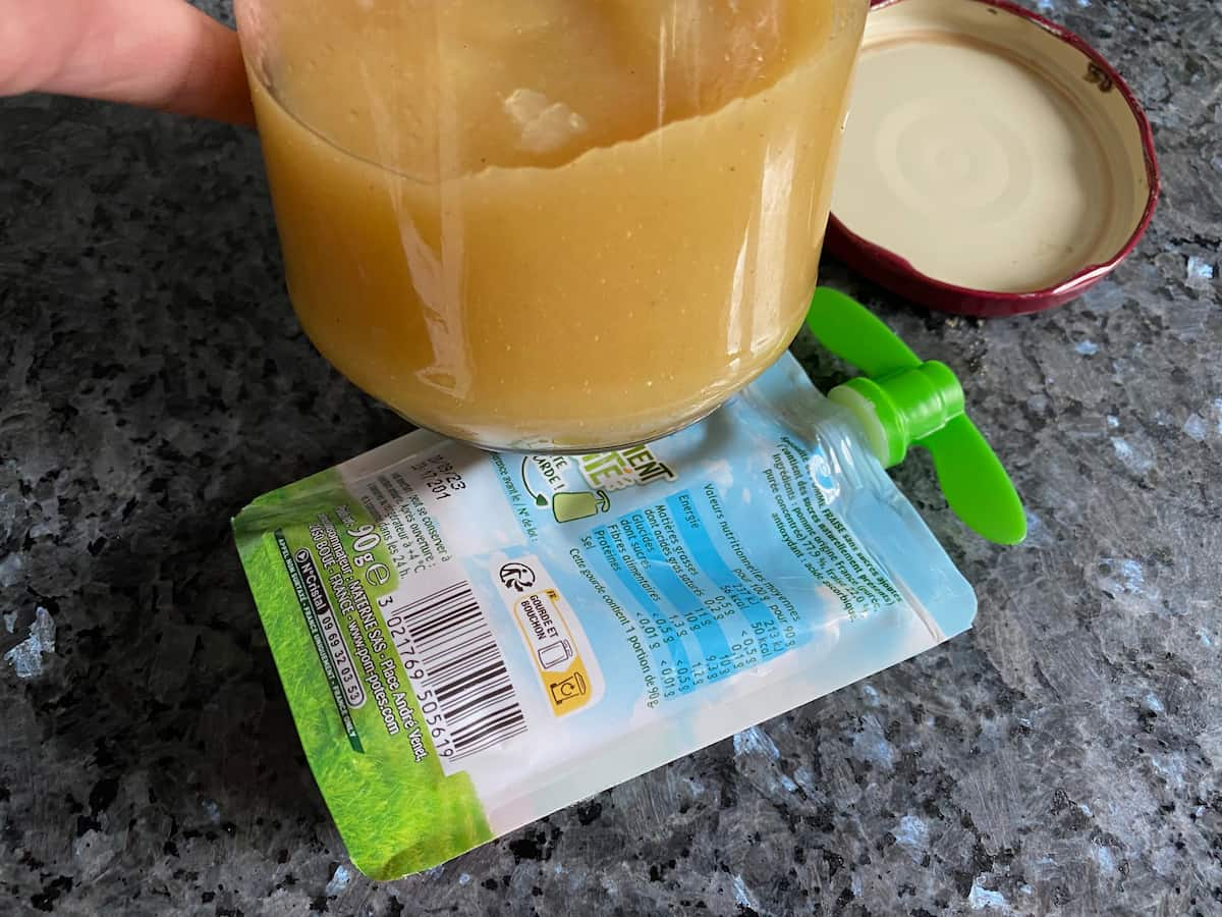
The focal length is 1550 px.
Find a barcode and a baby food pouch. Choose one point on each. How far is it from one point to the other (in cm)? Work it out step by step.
Barcode: pixel (457, 671), depth ≈ 23.8 cm
Baby food pouch: pixel (576, 607), depth ≈ 24.5 cm
Offset across the image ≈ 2.0 cm
Depth offset = 24.5 − 23.8 = 0.7 cm
Straight-line distance = √(offset across the image² + depth offset²) = √(2.0² + 0.7²) = 2.1 cm
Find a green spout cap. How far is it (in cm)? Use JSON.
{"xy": [917, 415], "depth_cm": 27.1}
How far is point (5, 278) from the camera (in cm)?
29.6
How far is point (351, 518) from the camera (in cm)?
25.5
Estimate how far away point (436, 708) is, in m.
0.235
